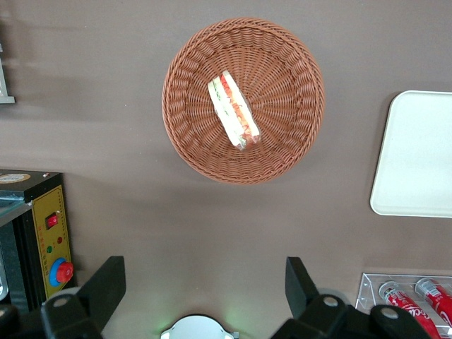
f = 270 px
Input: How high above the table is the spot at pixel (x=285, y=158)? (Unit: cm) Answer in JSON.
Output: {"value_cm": 4.1}
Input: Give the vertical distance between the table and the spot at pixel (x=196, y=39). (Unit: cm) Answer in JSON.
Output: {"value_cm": 5.7}
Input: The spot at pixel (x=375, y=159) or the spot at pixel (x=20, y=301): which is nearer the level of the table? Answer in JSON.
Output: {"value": "spot at pixel (x=375, y=159)"}
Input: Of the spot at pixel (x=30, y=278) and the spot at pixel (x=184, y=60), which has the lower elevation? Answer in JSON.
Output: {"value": "spot at pixel (x=184, y=60)"}
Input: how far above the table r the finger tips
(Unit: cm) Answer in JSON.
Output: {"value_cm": 42.1}
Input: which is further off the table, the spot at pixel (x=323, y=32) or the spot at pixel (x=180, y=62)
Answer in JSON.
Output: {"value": "spot at pixel (x=180, y=62)"}
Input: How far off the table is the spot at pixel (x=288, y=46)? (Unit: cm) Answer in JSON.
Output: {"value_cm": 4.8}
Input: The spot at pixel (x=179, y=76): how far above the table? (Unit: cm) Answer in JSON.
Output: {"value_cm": 4.3}
